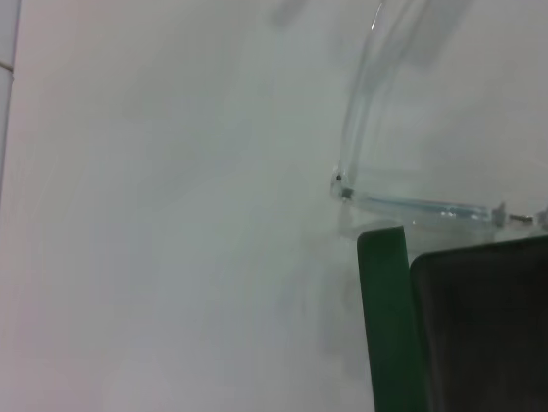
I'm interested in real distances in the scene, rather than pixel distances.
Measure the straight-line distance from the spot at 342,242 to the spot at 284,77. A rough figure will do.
0.10m.
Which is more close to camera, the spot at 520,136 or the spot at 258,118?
The spot at 520,136.
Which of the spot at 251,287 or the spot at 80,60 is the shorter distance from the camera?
The spot at 251,287.
